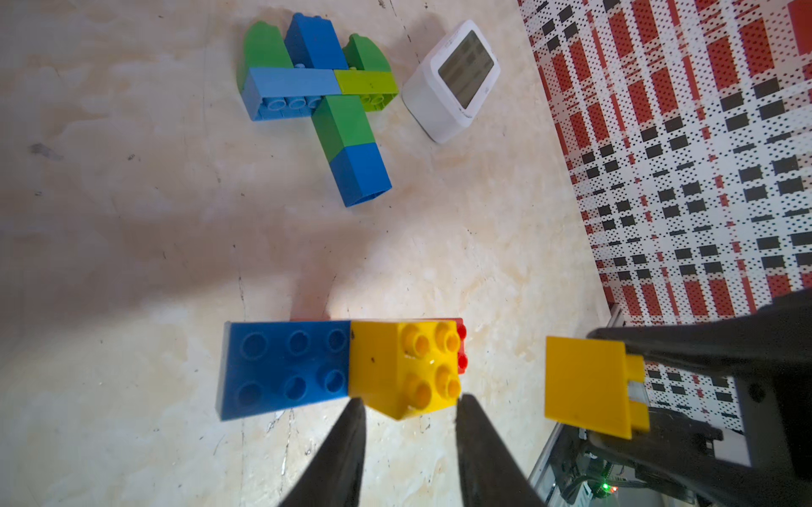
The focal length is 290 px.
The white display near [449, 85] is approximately 76 millimetres in width.
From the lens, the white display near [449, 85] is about 293 millimetres away.
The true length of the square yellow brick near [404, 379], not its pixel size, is 46 millimetres.
